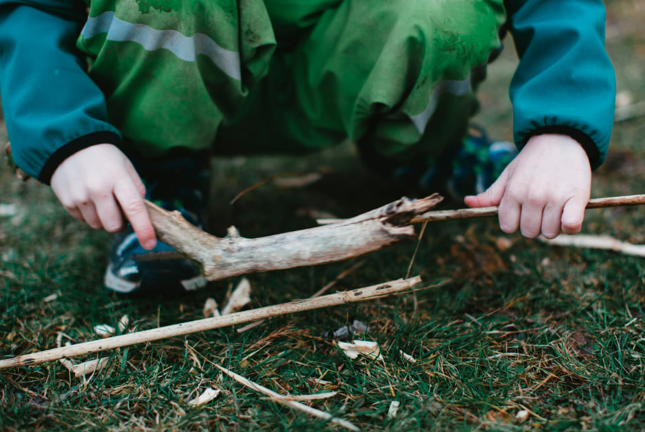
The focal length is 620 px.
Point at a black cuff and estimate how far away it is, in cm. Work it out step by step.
Pixel: (74, 149)
Opposite edges: (38, 177), (112, 132)
Size in the image = √((112 - 38)² + (177 - 132)²) = 87 px
True size ≈ 6.2 cm
Depth = focal length × true size / size in the image = 620 × 6.2 / 87 = 44.2 cm
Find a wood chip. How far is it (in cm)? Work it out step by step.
Pixel: (361, 349)
Opposite edges: (336, 345), (380, 352)
Size in the image = √((380 - 336)² + (352 - 345)²) = 45 px
True size ≈ 3.2 cm
Depth = focal length × true size / size in the image = 620 × 3.2 / 45 = 44.1 cm
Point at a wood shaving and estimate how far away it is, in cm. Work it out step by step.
Pixel: (307, 396)
Opposite edges: (271, 398), (337, 393)
Size in the image = √((337 - 271)² + (398 - 393)²) = 66 px
True size ≈ 4.4 cm
Depth = focal length × true size / size in the image = 620 × 4.4 / 66 = 41.3 cm
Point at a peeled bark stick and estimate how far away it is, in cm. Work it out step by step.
Pixel: (289, 243)
Opposite edges: (160, 239), (442, 198)
Size in the image = √((442 - 160)² + (239 - 198)²) = 285 px
True size ≈ 19.7 cm
Depth = focal length × true size / size in the image = 620 × 19.7 / 285 = 42.9 cm
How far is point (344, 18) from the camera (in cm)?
52.0
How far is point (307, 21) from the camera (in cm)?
54.2
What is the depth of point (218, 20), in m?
0.466
